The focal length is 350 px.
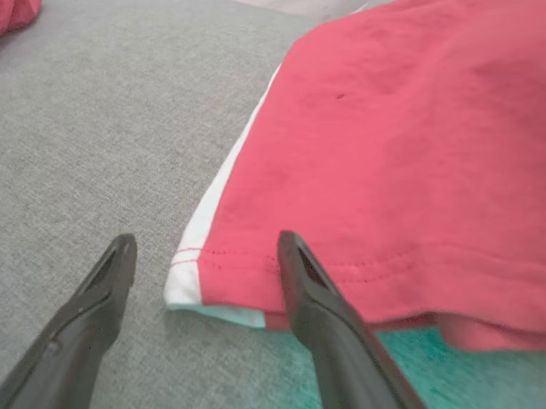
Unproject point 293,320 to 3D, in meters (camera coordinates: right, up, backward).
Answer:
(0.005, -0.029, -0.089)

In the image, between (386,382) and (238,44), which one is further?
(238,44)

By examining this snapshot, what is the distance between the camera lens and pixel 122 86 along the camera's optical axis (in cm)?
17.9

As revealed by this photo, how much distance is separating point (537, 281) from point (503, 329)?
0.015 meters

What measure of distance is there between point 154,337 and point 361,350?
5.6 cm

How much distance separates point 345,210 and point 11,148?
0.471 ft

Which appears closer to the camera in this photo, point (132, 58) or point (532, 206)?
point (532, 206)

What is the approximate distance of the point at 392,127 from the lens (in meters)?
0.141

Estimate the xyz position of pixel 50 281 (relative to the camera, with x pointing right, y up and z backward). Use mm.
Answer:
(-71, -25, -101)

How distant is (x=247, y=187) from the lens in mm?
123

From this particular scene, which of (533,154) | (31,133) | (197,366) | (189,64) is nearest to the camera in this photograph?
(197,366)

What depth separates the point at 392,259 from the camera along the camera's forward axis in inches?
4.22

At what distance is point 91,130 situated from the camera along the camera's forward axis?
5.96 inches

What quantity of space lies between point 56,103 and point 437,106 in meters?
0.170

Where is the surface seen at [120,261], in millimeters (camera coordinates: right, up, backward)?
(-39, -15, -85)

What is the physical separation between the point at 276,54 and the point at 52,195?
0.524ft

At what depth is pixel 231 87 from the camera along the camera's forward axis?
0.187 metres

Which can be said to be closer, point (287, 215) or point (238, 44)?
point (287, 215)

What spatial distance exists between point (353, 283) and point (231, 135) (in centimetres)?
8.6

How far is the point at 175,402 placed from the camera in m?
0.085

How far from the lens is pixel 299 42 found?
194mm

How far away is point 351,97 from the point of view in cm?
15.6

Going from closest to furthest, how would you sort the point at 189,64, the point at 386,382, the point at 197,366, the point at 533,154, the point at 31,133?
1. the point at 386,382
2. the point at 197,366
3. the point at 533,154
4. the point at 31,133
5. the point at 189,64
